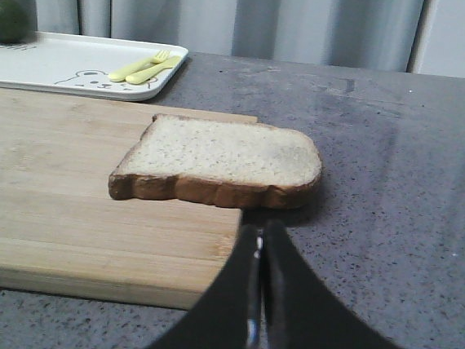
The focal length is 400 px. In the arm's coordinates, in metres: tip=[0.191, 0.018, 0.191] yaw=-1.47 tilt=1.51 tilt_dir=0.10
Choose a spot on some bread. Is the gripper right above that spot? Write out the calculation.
Bread: at (221, 160)
Spot straight below the gripper: below the image
Gap right in the image ≈ -0.028 m
Gap up in the image ≈ 0.160 m
Image right, in the arm's axes = (cos(yaw), sin(yaw)) = (cos(-1.47), sin(-1.47)) = (0.101, -0.995)
Image up, in the arm's axes = (-sin(yaw), cos(yaw)) = (0.995, 0.101)
Move = gap right * image right + gap up * image up = -0.028 * (0.101, -0.995) + 0.160 * (0.995, 0.101) = (0.156, 0.044) m
New position = tip + move = (0.191, 0.018) + (0.156, 0.044) = (0.347, 0.062) m
Distance to move = sqrt(0.156^2 + 0.044^2) = 0.162 m
Lined up (within 0.02 m)? 0.162 >= 0.02, so no
